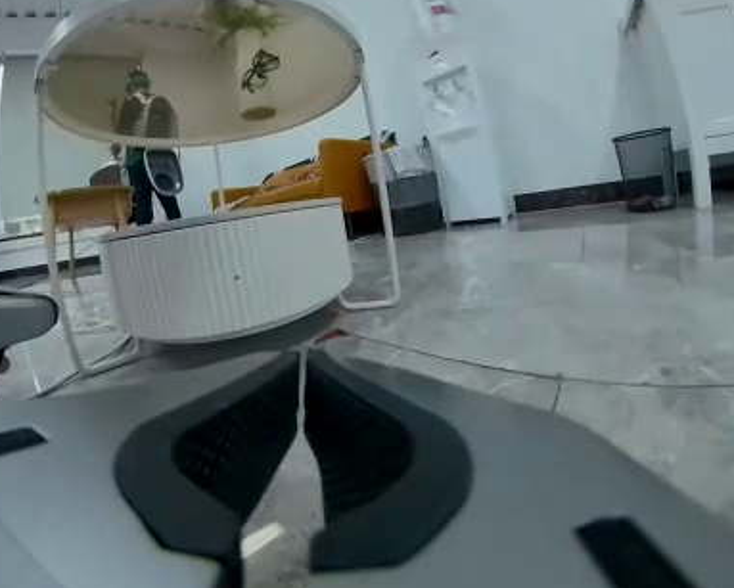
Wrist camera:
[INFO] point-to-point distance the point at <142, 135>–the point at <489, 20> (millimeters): 1759
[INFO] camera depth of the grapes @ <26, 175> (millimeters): not in frame
